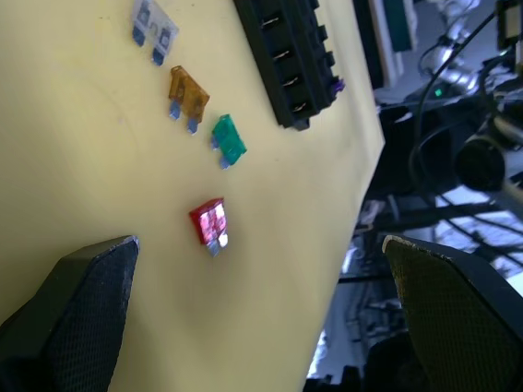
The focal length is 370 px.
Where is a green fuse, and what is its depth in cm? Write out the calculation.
Position in the image: (226, 139)
Edges: (217, 123), (235, 162)
Apparent size = √((235 − 217)² + (162 − 123)²) = 43 px
True size ≈ 1.8 cm
Depth = focal length × true size ÷ apparent size = 370 × 1.8 ÷ 43 = 15.5 cm
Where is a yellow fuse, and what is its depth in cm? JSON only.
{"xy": [187, 96], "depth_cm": 13.4}
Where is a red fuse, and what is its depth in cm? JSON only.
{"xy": [208, 218], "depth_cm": 12.9}
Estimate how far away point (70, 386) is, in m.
0.06
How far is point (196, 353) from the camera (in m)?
0.11
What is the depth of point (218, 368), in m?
0.12
